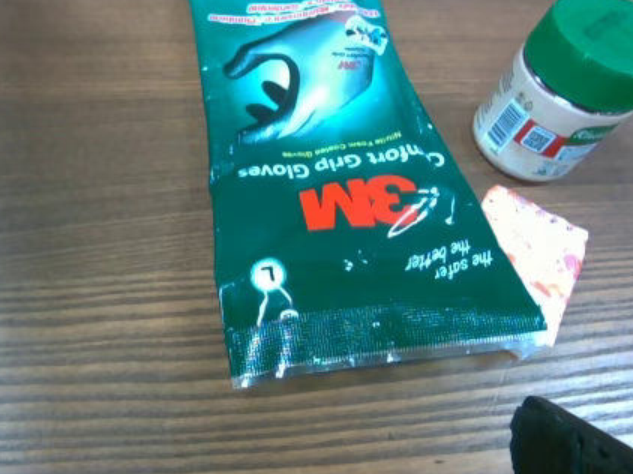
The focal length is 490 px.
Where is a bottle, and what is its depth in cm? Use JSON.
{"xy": [599, 56], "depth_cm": 23.0}
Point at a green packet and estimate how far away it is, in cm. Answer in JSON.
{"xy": [366, 278], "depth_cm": 22.0}
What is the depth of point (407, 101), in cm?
27.9
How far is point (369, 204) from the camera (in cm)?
23.7
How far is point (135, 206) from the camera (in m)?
0.258
